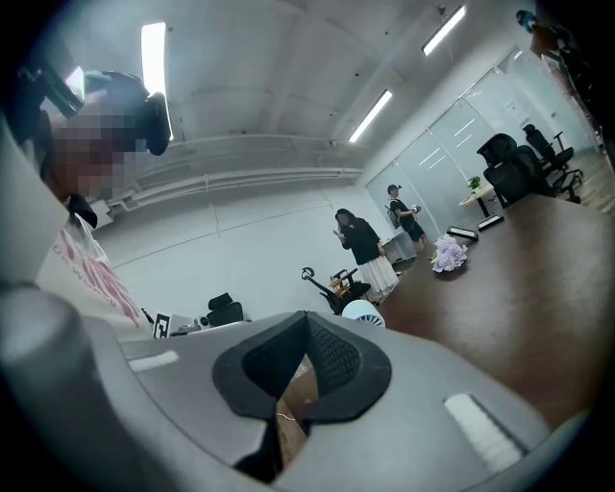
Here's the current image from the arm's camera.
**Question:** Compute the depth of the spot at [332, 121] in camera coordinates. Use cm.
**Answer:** About 296.7 cm from the camera.

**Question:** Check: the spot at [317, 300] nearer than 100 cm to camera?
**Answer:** No

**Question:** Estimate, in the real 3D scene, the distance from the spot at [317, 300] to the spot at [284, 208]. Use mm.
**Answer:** ~1953 mm

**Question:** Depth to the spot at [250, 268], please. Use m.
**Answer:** That's 2.272 m.

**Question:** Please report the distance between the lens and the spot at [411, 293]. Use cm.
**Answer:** Looks like 46.6 cm.

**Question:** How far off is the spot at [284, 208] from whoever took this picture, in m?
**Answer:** I'd estimate 2.995 m.

